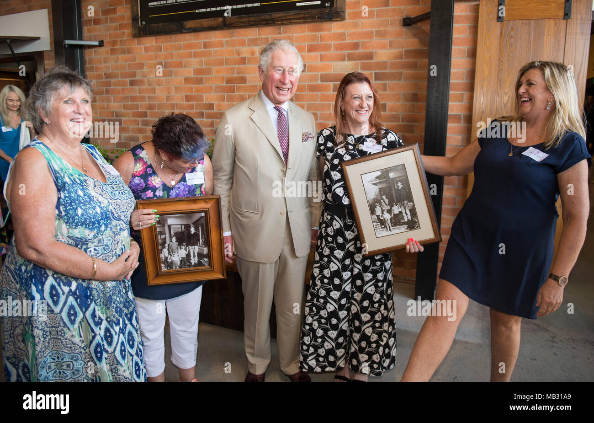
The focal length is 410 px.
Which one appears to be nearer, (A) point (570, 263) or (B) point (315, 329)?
(A) point (570, 263)

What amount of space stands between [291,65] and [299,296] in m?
1.31

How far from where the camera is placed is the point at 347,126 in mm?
2320

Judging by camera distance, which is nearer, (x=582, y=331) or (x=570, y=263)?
(x=570, y=263)

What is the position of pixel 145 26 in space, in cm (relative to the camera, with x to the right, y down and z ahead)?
(-165, -201, 446)

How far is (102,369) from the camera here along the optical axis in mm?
1728

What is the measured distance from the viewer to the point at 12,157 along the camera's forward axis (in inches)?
185

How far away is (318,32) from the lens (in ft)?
12.2

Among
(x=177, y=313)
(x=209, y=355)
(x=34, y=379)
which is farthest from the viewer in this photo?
(x=209, y=355)

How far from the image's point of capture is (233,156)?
2277mm

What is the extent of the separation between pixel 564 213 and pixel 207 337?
2.49 meters

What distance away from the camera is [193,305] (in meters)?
2.26

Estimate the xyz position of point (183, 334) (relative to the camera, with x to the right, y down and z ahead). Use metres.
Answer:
(-0.63, 0.68, 2.29)

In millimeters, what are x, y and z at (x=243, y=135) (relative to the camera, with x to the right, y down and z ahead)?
(-287, -411, 2217)

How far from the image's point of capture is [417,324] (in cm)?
322

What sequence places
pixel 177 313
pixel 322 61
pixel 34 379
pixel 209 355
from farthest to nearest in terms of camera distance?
pixel 322 61, pixel 209 355, pixel 177 313, pixel 34 379

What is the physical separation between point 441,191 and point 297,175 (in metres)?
1.46

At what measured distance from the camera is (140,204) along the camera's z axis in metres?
1.94

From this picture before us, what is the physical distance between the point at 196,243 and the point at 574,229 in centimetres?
176

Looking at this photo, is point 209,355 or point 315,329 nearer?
point 315,329

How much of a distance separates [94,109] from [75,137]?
3.86m

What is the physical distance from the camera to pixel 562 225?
10.8ft

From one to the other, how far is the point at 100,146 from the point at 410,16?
3.80 m
